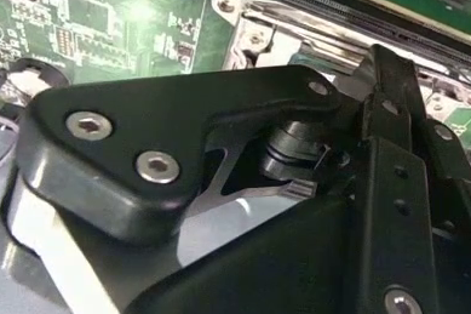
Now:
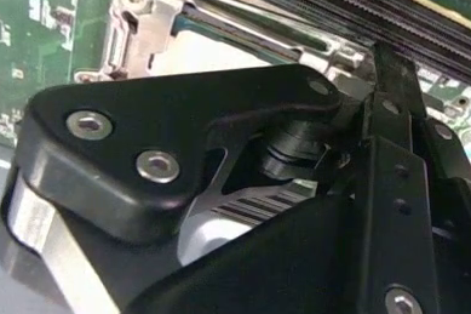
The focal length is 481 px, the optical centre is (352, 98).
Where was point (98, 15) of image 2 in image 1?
[217, 48]
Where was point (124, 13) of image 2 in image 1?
[244, 51]
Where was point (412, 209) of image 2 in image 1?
on the gripper
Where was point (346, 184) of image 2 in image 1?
on the gripper
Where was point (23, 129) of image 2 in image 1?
on the gripper
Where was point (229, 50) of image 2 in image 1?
hidden
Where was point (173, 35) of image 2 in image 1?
hidden
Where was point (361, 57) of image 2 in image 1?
[461, 84]
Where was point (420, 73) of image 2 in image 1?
out of view
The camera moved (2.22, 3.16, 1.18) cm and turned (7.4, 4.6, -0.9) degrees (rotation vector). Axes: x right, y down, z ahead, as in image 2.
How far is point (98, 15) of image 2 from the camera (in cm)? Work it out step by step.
Match in image 1: (217, 48)
Lens distortion: small
Without the rotation = (217, 48) rotated by (-7.4, -4.6, 0.9) degrees = (175, 107)
Disparity in y = 107 − 15 = 92 px
Pixels from centre = 107 − 98 = 9 px
Depth = (focal length × move down − pixels from centre × move ahead) ÷ disparity = (481 × 3.16 − 9 × 1.18) ÷ 92 = (1519.96 − 10.62) ÷ 92 = 1509.34 ÷ 92 = 16.4 cm
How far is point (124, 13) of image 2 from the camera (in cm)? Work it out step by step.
Match in image 1: (244, 51)
Lens distortion: small
Without the rotation = (244, 51) rotated by (-7.4, -4.6, 0.9) degrees = (203, 111)
Disparity in y = 111 − 13 = 98 px
Pixels from centre = 111 − 98 = 13 px
Depth = (focal length × move down − pixels from centre × move ahead) ÷ disparity = (481 × 3.16 − 13 × 1.18) ÷ 98 = (1519.96 − 15.34) ÷ 98 = 1504.62 ÷ 98 = 15.4 cm
